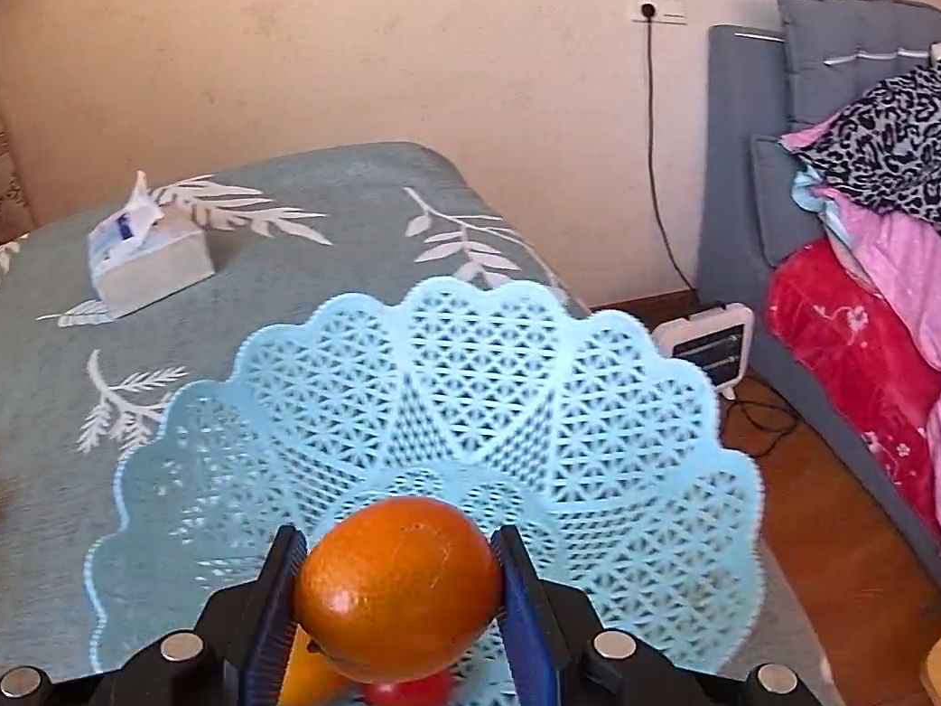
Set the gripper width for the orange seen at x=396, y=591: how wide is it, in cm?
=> 3.8
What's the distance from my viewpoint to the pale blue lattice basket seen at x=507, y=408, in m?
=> 0.232
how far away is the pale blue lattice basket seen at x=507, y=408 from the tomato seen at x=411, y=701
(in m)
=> 0.128
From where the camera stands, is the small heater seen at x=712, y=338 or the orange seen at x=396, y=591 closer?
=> orange
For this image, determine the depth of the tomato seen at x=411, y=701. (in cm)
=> 14.8
